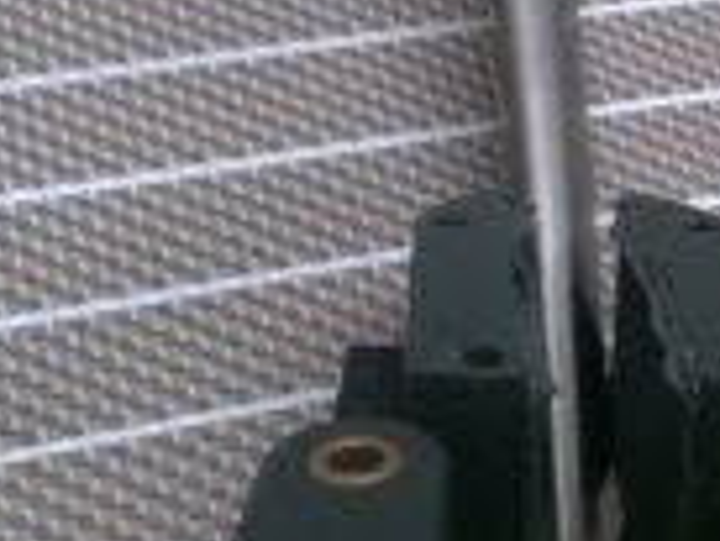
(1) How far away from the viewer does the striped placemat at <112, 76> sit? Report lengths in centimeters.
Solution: 12.2
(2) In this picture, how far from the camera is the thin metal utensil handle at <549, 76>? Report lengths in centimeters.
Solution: 10.5
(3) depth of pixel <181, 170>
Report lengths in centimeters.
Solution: 11.8
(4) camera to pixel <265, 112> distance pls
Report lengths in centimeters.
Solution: 12.1
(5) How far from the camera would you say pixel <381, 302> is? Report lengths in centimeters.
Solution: 11.4
